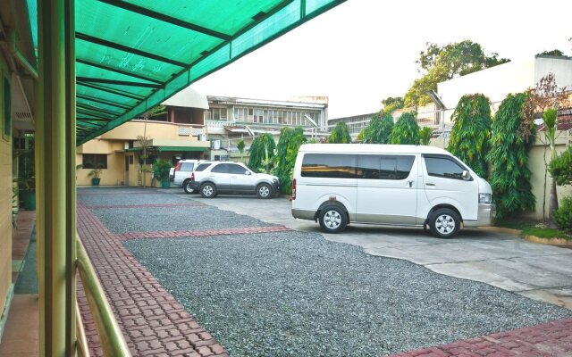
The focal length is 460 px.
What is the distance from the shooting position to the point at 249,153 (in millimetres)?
27156

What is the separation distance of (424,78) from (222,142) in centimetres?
1758

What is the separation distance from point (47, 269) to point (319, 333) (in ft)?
9.87

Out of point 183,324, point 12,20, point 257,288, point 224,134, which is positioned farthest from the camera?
point 224,134

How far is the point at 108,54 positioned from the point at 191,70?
1.06 m

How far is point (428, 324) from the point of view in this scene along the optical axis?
16.0ft

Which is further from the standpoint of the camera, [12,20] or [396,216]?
[396,216]

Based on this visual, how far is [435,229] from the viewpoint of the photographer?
10789mm

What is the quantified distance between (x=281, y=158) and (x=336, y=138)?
4.41 m

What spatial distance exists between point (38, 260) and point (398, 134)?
47.8 feet

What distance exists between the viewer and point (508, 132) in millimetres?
12039

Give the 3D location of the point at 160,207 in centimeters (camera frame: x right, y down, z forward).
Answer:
(-461, 107, 1688)

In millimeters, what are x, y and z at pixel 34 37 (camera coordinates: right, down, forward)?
(-2608, -1459, 4770)

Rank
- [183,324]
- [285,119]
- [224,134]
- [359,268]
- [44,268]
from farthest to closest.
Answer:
[285,119], [224,134], [359,268], [183,324], [44,268]

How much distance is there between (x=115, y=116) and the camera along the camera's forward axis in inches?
472

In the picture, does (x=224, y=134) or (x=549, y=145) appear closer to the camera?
(x=549, y=145)

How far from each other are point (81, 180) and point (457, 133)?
89.9 ft

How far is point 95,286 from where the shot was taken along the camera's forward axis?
1789 mm

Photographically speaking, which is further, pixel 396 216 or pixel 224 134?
pixel 224 134

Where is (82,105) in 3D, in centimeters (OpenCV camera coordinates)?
(-473, -169, 1070)

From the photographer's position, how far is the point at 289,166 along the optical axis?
22.2 m

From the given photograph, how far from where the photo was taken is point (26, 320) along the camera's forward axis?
15.1 feet

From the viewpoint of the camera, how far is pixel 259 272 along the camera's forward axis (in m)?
6.99
